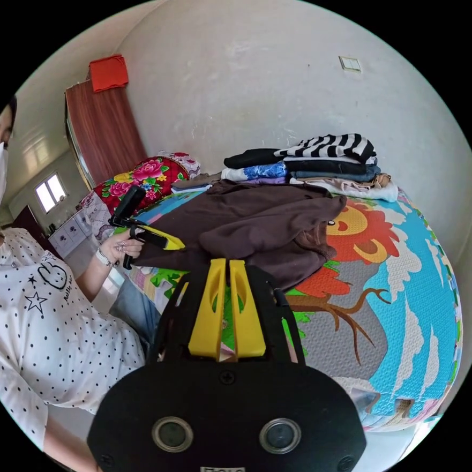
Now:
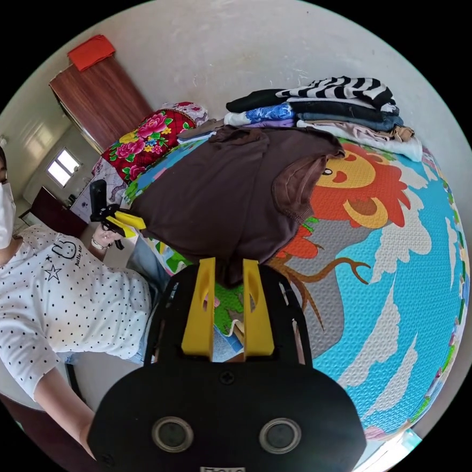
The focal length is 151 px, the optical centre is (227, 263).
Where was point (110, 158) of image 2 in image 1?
[102, 193]
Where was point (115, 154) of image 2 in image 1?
[108, 191]
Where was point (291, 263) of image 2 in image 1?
[332, 301]
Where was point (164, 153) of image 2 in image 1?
[157, 200]
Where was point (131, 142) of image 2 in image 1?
[126, 182]
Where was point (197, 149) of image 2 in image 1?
[195, 198]
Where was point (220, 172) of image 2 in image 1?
[232, 221]
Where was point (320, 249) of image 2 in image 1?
[350, 286]
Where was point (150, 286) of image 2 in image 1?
[141, 340]
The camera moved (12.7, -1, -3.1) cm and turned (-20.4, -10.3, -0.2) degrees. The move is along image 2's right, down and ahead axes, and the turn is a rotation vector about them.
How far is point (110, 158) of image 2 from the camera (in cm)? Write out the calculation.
In image 1: (102, 193)
Lens distortion: too large to triangulate
Estimated depth ≈ 92.6 cm
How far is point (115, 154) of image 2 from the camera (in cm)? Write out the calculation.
In image 1: (108, 191)
Lens distortion: too large to triangulate
Estimated depth ≈ 92.5 cm
